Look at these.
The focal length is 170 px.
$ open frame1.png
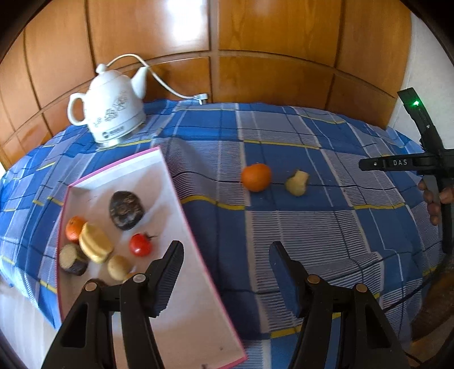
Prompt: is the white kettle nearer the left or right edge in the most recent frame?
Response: left

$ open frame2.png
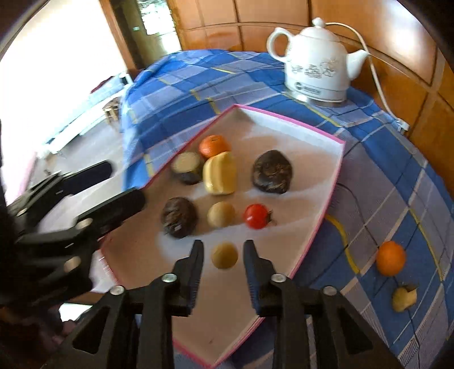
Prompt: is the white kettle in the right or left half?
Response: right

